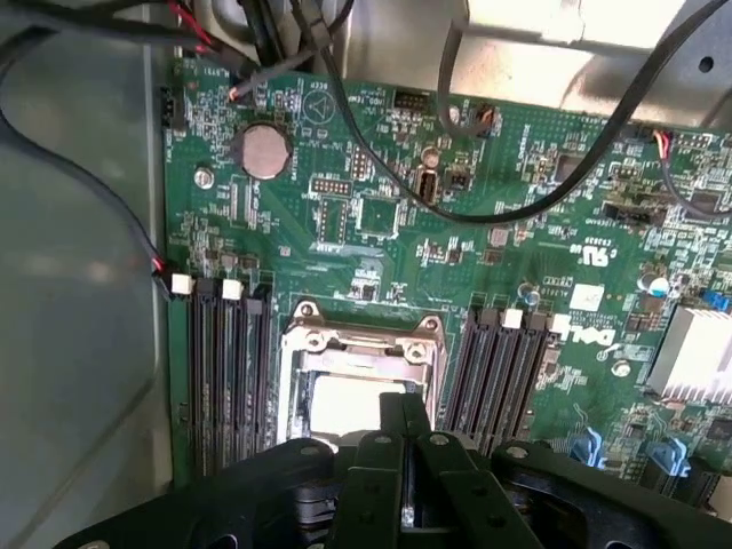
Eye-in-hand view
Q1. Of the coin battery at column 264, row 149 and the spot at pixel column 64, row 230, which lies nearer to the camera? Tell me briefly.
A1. Looks like the spot at pixel column 64, row 230.

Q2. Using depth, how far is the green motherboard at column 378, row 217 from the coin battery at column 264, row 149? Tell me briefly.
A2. About 0.053 m.

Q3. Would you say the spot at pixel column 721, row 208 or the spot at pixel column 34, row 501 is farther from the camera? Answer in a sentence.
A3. The spot at pixel column 721, row 208 is the farther one.

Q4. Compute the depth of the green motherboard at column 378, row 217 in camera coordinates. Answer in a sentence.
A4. The camera is 0.190 m from the green motherboard at column 378, row 217.

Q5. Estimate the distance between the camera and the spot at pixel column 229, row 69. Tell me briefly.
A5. About 0.140 m from the camera.

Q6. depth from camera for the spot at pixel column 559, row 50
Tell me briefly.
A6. Maybe 0.180 m.

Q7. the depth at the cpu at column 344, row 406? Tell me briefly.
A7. 0.213 m from the camera.

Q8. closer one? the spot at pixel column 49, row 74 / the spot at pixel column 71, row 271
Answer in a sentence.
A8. That would be the spot at pixel column 49, row 74.

